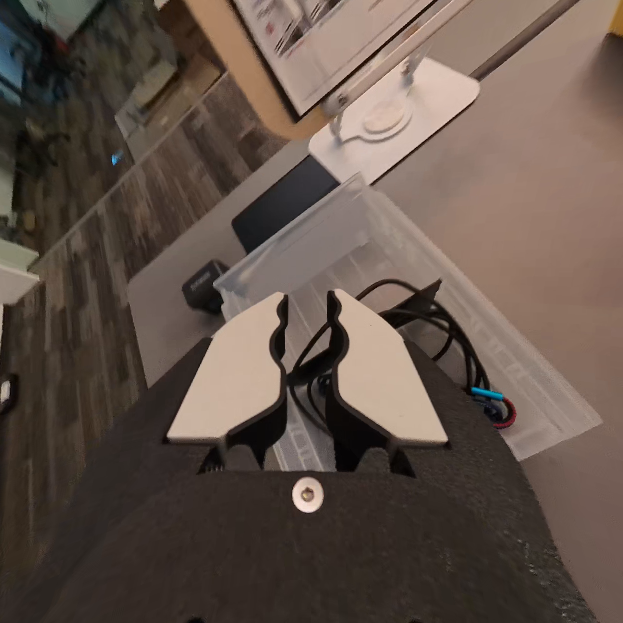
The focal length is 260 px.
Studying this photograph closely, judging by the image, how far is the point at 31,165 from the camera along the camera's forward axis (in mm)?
3351

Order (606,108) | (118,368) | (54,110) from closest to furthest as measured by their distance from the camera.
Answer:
(606,108)
(118,368)
(54,110)

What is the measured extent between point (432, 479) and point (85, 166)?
12.904 feet

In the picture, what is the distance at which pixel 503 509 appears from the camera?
0.051 meters

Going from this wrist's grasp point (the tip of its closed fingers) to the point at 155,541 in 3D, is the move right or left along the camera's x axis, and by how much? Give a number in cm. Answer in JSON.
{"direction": "left", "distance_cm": 2.5}

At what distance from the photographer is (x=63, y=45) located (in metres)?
4.339

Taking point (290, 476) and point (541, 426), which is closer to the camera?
point (290, 476)

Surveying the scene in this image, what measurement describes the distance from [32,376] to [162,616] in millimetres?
2854

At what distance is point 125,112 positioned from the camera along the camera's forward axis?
2.716 m

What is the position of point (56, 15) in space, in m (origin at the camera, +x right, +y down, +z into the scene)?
(-4.172, -4.841, 4.278)

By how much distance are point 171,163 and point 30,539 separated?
2555 millimetres

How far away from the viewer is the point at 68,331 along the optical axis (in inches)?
76.50

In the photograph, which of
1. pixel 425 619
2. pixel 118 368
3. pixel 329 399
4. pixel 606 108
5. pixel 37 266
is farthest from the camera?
pixel 37 266

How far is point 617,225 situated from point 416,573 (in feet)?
1.280

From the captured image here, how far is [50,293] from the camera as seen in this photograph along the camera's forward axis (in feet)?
7.326

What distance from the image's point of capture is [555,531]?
0.724 ft

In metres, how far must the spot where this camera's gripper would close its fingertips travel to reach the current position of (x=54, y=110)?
6.037

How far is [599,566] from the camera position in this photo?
0.206m

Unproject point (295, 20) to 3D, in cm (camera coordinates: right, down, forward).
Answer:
(-1.4, -25.9, 23.3)

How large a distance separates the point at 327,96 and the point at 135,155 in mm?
2869

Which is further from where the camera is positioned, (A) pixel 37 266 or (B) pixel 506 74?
(A) pixel 37 266

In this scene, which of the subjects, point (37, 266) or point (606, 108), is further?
point (37, 266)

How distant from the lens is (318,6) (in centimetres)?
23.2

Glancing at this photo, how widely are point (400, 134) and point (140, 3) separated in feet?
18.920

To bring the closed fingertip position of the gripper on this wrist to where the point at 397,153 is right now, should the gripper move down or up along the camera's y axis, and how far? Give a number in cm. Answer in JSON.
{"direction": "up", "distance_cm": 22.5}

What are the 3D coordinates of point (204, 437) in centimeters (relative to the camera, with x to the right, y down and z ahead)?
(-2.6, 3.0, 6.3)

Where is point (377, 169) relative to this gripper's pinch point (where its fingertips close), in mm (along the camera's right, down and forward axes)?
(100, -204, 247)
